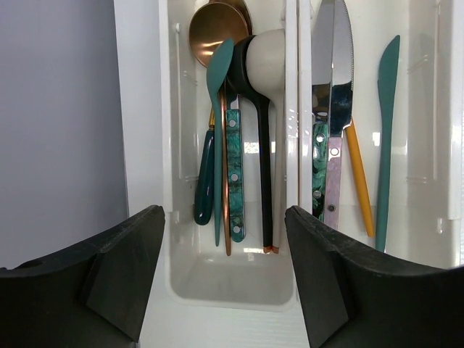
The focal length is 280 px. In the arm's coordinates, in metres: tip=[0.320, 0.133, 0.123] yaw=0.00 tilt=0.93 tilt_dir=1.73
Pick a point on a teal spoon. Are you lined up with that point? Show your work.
Teal spoon: pixel (221, 58)
Going straight down, the gripper lands at: (253, 198)
Offset right in the picture ≈ -0.016 m
Offset up in the picture ≈ 0.108 m
Picture right, in the arm's axes = (cos(yaw), sin(yaw)) = (cos(0.00), sin(0.00)) = (1.000, 0.000)
Picture up, in the arm's axes = (-sin(yaw), cos(yaw)) = (0.000, 1.000)
Move = offset right * picture right + offset up * picture up = -0.016 * (1.000, 0.000) + 0.108 * (0.000, 1.000) = (-0.016, 0.108) m
Target = tip + move = (0.320, 0.133) + (-0.016, 0.108) = (0.304, 0.241) m
Length of the move = sqrt((-0.016)^2 + 0.108^2) = 0.109 m
Lined up (within 0.02 m)? 0.109 >= 0.02, so no
